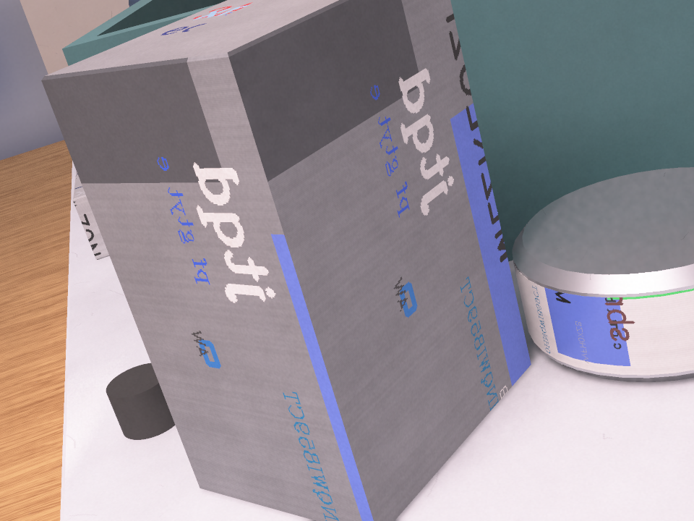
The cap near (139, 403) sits 12.9 inches from the camera.
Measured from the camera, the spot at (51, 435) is 81.0 inches away.
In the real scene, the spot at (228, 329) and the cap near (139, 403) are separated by 3.6 inches, point to point.
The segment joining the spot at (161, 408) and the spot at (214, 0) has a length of 11.6 inches.
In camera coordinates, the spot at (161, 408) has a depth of 13.0 inches.
